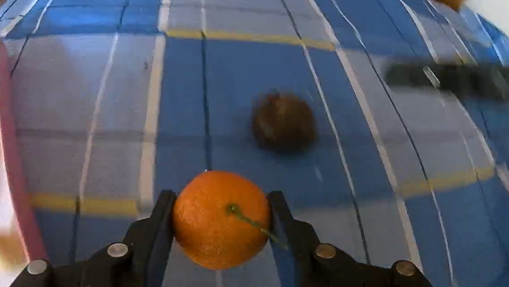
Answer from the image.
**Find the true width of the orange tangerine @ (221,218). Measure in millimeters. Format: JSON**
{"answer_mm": 35}

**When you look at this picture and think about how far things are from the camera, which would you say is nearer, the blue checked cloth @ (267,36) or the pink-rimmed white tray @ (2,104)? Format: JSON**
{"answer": "pink-rimmed white tray"}

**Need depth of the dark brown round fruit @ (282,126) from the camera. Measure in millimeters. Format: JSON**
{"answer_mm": 167}

